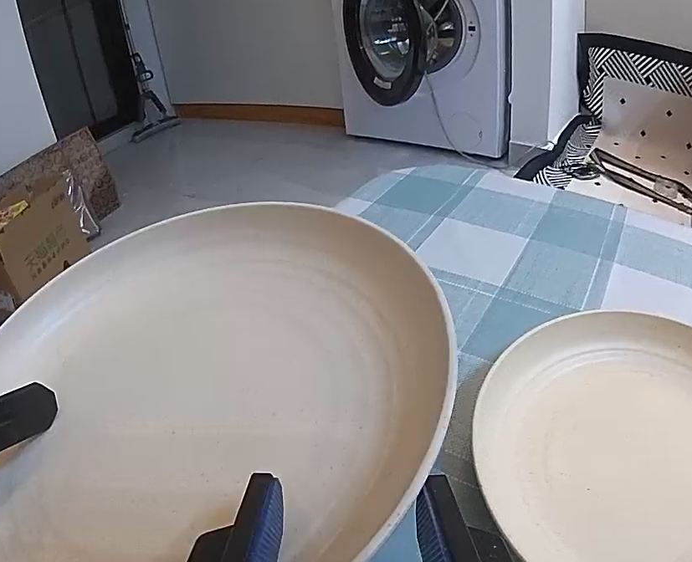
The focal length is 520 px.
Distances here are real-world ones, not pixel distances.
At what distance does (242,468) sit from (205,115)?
262.9 cm

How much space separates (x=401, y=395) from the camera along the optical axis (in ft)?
0.483

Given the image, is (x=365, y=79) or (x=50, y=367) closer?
(x=50, y=367)

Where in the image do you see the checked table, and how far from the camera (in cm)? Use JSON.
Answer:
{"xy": [657, 272], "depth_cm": 35.8}

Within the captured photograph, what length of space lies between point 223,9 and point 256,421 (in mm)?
2329

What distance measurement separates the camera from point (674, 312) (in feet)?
1.039

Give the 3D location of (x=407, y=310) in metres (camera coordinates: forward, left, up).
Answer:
(0.166, -0.020, -0.010)

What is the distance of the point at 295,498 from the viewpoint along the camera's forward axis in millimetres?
134

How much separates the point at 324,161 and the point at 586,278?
5.032ft

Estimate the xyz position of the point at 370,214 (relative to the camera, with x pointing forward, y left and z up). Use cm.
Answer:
(46.3, -2.2, 6.1)

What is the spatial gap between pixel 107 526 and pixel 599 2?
2.135 meters

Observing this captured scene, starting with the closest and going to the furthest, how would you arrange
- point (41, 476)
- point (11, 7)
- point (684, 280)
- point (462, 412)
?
point (41, 476), point (462, 412), point (684, 280), point (11, 7)

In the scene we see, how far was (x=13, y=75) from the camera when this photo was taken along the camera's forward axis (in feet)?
4.338

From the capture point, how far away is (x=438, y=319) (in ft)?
0.492

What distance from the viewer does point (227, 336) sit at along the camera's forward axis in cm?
19.2

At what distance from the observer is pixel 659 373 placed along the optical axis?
260mm

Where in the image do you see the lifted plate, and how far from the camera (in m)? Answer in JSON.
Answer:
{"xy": [207, 395], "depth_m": 0.173}

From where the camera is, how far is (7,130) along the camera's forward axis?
1.374m

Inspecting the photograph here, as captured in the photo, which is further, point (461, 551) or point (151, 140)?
point (151, 140)
